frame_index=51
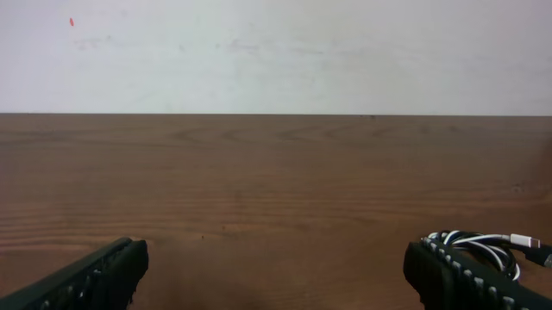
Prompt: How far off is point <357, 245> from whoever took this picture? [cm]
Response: 32.3

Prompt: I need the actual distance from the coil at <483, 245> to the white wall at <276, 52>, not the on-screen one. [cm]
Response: 46.3

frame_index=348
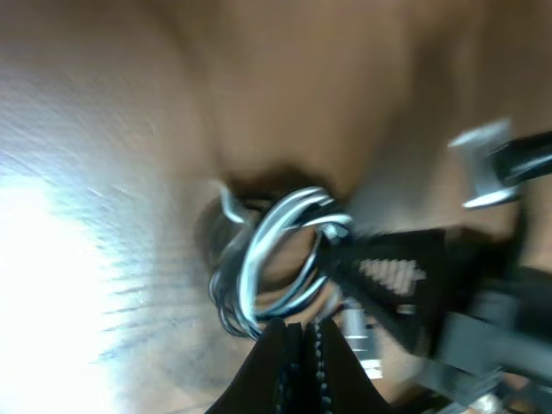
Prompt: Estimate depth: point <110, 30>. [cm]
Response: 14.4

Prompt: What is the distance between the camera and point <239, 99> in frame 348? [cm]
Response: 18.0

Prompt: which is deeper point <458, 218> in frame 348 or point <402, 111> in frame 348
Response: point <458, 218> in frame 348

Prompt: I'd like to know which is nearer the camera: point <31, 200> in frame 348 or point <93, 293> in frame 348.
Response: point <31, 200> in frame 348

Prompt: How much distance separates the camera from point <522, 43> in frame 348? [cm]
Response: 27.5

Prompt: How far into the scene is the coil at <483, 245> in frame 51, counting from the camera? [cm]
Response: 31.4

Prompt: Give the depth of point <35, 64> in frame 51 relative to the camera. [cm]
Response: 48.6

